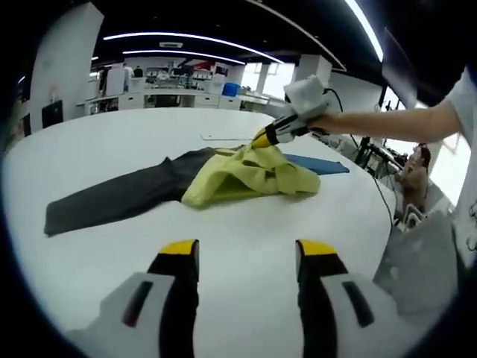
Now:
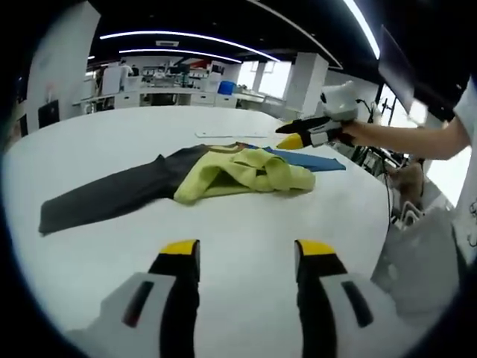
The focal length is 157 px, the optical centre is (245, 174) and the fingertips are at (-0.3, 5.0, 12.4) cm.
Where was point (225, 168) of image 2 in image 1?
[232, 172]
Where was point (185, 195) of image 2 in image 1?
[193, 198]
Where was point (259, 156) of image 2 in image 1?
[268, 159]
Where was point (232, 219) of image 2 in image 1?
[239, 222]
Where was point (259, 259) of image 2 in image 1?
[264, 262]
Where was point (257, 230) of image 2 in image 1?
[264, 234]
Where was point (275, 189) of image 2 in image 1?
[281, 192]
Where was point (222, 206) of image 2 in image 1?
[230, 210]
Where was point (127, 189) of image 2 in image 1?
[134, 192]
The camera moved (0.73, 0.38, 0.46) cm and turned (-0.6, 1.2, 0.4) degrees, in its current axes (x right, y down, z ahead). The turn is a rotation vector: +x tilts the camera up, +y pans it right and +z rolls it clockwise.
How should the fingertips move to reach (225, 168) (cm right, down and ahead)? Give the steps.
Match in image 1: (232, 172)
Lens distortion: small
With the camera's turn undone = (232, 172) rotated by (0.6, -1.2, -0.4) degrees = (229, 170)
Shift in x = 229 - 225 = 4 px, too small to triangulate
Estimated depth ~ 27.8 cm
Right of the camera = (x - centre x) * depth / focal length = (225 - 245) * 27.8 / 157 = -3.5 cm
Down from the camera = (y - centre y) * depth / focal length = (168 - 174) * 27.8 / 157 = -1.1 cm
Offset = (right, down, depth) - fingertips = (-3.5, -1.1, 27.8) - (-0.3, 5.0, 12.4) = (-3.2, -6.1, 15.4) cm
Is that point where the fingertips would close? no
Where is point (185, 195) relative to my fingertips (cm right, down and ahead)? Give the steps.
Match in image 1: (193, 198)
Lens distortion: small
With the camera's turn undone = (193, 198) rotated by (0.6, -1.2, -0.4) degrees = (190, 197)
Shift in x = 190 - 185 = 5 px, too small to triangulate
Estimated depth ~ 24.3 cm
Right of the camera ~ -9.9 cm
Down from the camera ~ 3.3 cm
Offset = (right, down, depth) - fingertips = (-9.9, 3.3, 24.3) - (-0.3, 5.0, 12.4) = (-9.6, -1.7, 11.9) cm
Is that point where the fingertips would close? no
